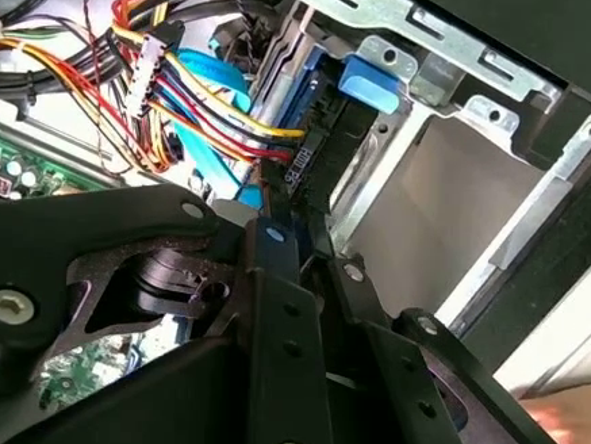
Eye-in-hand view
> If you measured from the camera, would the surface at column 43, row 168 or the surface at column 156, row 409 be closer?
surface at column 156, row 409
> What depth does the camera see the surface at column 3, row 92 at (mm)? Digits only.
237
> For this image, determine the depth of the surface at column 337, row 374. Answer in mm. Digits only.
102
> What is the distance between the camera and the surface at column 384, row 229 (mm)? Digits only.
310
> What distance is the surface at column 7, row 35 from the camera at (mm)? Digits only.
263
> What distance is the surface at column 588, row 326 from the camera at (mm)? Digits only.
407
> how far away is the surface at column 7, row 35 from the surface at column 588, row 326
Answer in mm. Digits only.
426
